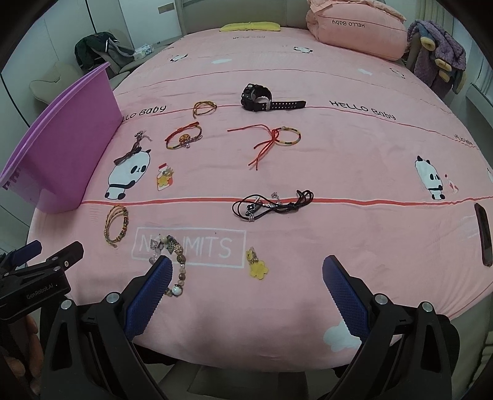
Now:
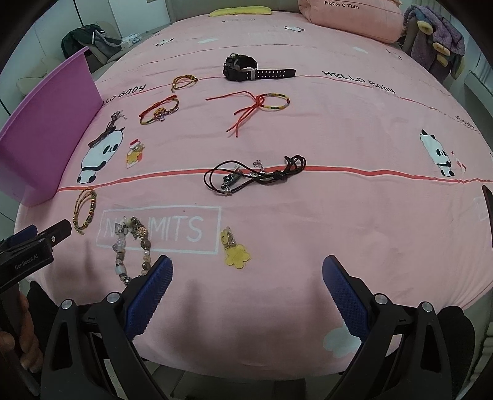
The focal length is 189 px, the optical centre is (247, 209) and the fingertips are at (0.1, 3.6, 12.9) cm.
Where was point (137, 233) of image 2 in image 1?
[173, 249]
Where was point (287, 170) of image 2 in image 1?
[298, 202]
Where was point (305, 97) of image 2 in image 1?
[314, 131]
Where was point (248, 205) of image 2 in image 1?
[267, 229]
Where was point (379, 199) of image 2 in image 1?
[371, 225]
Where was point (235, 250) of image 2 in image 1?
[257, 265]
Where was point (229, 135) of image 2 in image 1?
[250, 168]
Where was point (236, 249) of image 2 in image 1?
[258, 264]
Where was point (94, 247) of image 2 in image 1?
[129, 259]
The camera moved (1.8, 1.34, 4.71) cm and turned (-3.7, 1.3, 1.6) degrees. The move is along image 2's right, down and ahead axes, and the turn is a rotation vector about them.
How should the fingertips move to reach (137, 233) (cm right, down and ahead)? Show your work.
Same point in image 1: (173, 249)
Lens distortion: too large to triangulate
Estimated depth ≈ 17.0 cm
Right of the camera ≈ -11.4 cm
Down from the camera ≈ 2.5 cm
Offset = (right, down, depth) − fingertips = (-11.4, 2.5, 17.0) − (0.1, 3.6, 12.9) = (-11.5, -1.1, 4.1) cm
Would the fingertips close on that exact spot? no
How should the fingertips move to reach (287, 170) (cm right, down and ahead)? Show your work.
Same point in image 1: (298, 202)
Lens distortion: too large to triangulate
Estimated depth ≈ 17.9 cm
Right of the camera = (x − centre x) × depth / focal length = (287 − 247) × 17.9 / 189 = 3.8 cm
Down from the camera = (y − centre y) × depth / focal length = (170 − 209) × 17.9 / 189 = -3.7 cm
Offset = (right, down, depth) − fingertips = (3.8, -3.7, 17.9) − (0.1, 3.6, 12.9) = (3.7, -7.3, 5.0) cm
Would the fingertips close on that exact spot? no
